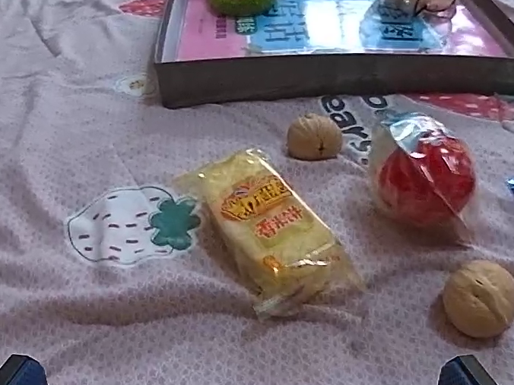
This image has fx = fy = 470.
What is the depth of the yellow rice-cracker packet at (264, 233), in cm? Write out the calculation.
Actual size ≈ 4.0 cm
Edge pixels: (233, 254), (307, 206)
Size in pixels = √((307 − 233)² + (254 − 206)²) = 88 px
Distance = focal length × actual size ÷ size in pixels = 470 × 4.0 ÷ 88 = 21.4 cm
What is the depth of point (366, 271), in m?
0.214
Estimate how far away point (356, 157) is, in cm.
27.4
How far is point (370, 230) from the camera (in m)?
0.231
